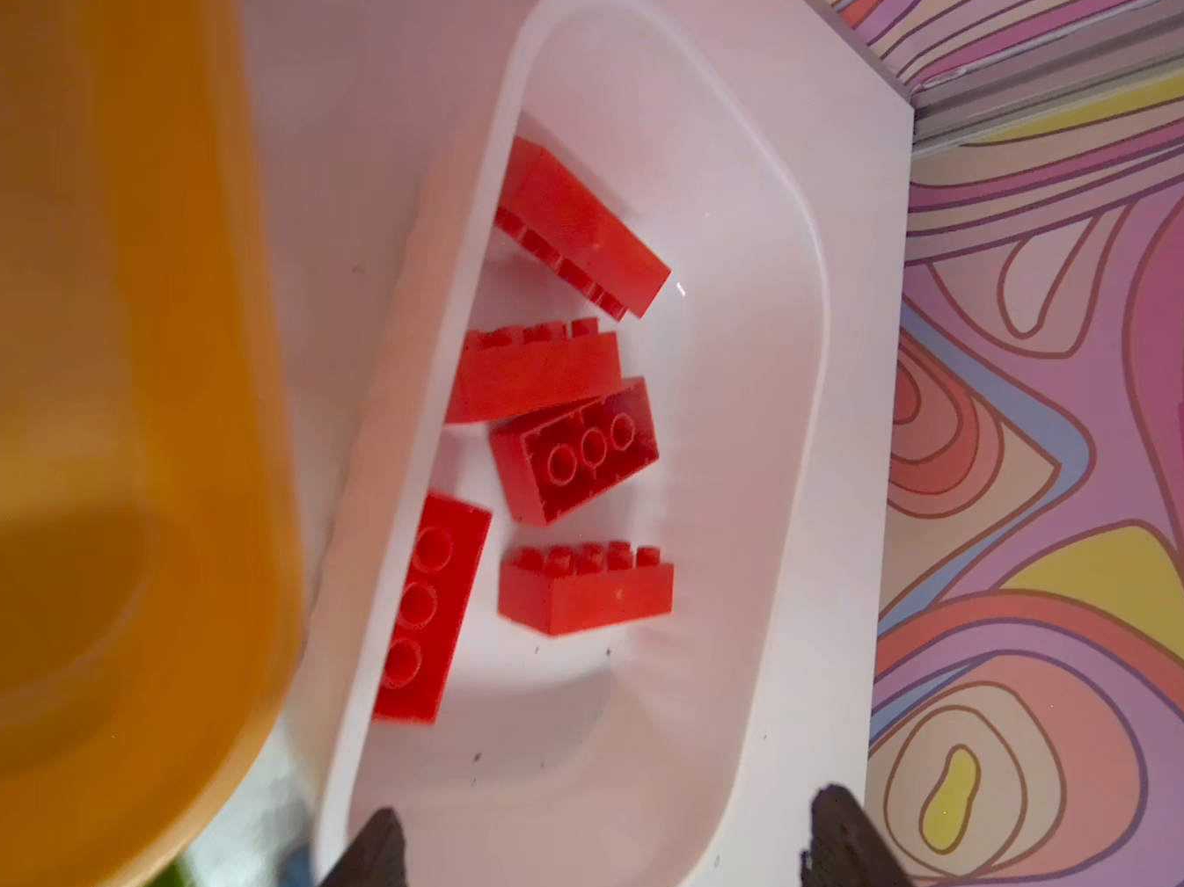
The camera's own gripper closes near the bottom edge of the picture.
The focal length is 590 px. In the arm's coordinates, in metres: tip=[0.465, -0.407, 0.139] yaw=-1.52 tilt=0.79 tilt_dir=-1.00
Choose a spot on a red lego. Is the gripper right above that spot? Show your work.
Red lego: at (551, 210)
Spot straight below the gripper: (312, 663)
Gap right in the picture ≈ 0.067 m
Gap up in the picture ≈ 0.128 m
Picture right, in the arm's axes = (cos(yaw), sin(yaw)) = (cos(-1.52), sin(-1.52)) = (0.051, -0.999)
Picture up, in the arm's axes = (-sin(yaw), cos(yaw)) = (0.999, 0.051)
Move = gap right · picture right + gap up · picture up = 0.067 · (0.051, -0.999) + 0.128 · (0.999, 0.051) = (0.131, -0.060) m
New position = tip + move = (0.465, -0.407) + (0.131, -0.060) = (0.596, -0.467) m
Length of the move = √(0.131² + (-0.060)²) = 0.144 m
Lined up (within 0.02 m)? 0.144 ≥ 0.02, so no
